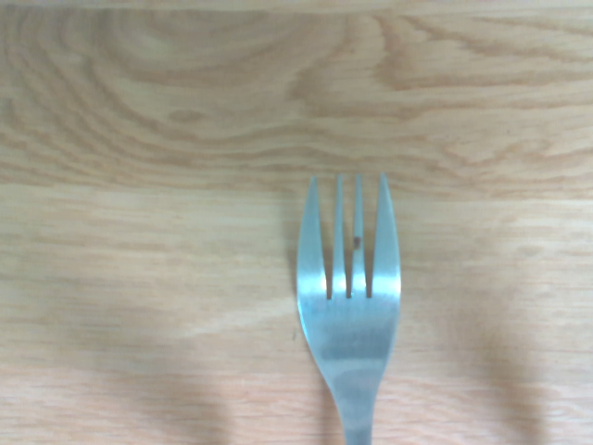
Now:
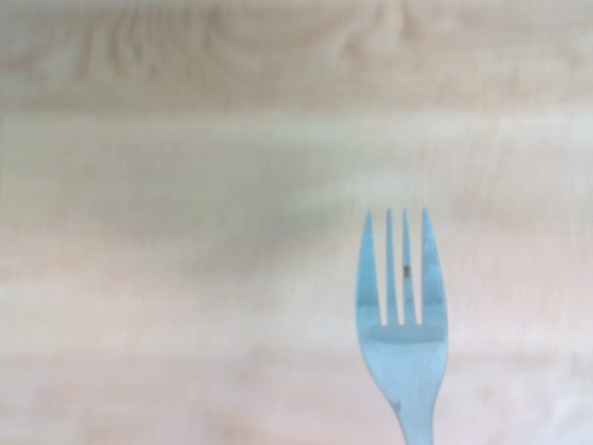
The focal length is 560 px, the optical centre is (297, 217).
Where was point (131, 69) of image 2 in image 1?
out of view
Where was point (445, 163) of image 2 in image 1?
[423, 279]
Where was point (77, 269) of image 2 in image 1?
out of view
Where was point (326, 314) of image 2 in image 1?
out of view
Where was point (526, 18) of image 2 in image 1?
[552, 70]
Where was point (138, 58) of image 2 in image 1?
out of view
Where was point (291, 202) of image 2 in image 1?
[202, 327]
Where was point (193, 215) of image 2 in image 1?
[60, 342]
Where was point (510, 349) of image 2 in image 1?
out of view
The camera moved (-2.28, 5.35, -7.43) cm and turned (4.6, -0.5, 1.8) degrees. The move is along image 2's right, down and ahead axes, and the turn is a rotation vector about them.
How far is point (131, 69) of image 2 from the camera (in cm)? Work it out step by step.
In image 1: out of view, so can't triangulate
Estimated depth: about 24.8 cm
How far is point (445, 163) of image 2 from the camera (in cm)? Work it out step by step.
In image 1: (423, 279)
Lens distortion: small
Without the rotation = (423, 279) rotated by (-4.6, 0.5, -1.8) degrees = (432, 321)
Disparity in y = 321 - 163 = 158 px
Pixels from centre = 321 - 217 = 104 px
Depth = (focal length * move down - pixels from centre * move ahead) / disparity = (560 * 5.35 - 104 * (-7.43)) / 158 = (2996 - (-772.72)) / 158 = 3768.72 / 158 = 23.9 cm
